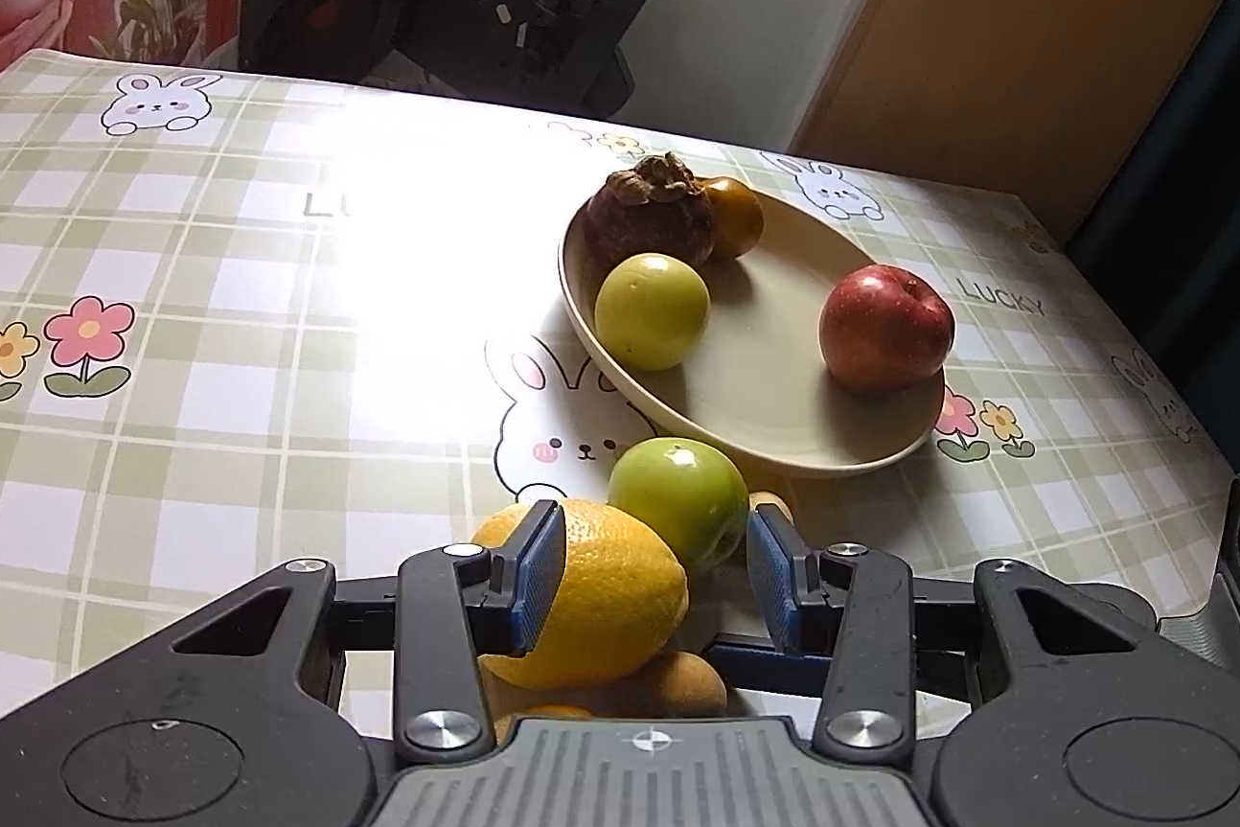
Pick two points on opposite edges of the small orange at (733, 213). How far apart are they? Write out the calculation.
Actual span ≈ 4.0 cm
Endpoints: (726, 177), (742, 254)
Span in the image = sqrt((742 - 726)^2 + (254 - 177)^2) = 79 px
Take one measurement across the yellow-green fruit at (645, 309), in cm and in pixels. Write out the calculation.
Actual span ≈ 4.4 cm
Endpoints: (602, 285), (699, 339)
Span in the image = sqrt((699 - 602)^2 + (339 - 285)^2) = 111 px
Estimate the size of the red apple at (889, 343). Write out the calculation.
Actual span ≈ 5.8 cm
Endpoints: (862, 267), (906, 387)
Span in the image = sqrt((906 - 862)^2 + (387 - 267)^2) = 128 px
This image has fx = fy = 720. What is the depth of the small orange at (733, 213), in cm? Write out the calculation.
Depth = focal length * actual span / span in the image = 720 * 4.0 / 79 = 36.5 cm
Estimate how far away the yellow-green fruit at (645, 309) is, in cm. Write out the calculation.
Depth = focal length * actual span / span in the image = 720 * 4.4 / 111 = 28.5 cm
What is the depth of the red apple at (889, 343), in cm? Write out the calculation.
Depth = focal length * actual span / span in the image = 720 * 5.8 / 128 = 32.6 cm
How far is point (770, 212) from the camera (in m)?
0.399
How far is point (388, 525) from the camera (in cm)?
22.0
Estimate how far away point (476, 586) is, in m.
0.106
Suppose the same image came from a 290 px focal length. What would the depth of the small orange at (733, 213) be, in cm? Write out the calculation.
Depth = focal length * actual span / span in the image = 290 * 4.0 / 79 = 14.7 cm
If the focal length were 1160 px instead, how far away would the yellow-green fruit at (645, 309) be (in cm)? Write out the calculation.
Depth = focal length * actual span / span in the image = 1160 * 4.4 / 111 = 46.0 cm
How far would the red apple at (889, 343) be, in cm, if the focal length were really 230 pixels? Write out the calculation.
Depth = focal length * actual span / span in the image = 230 * 5.8 / 128 = 10.4 cm
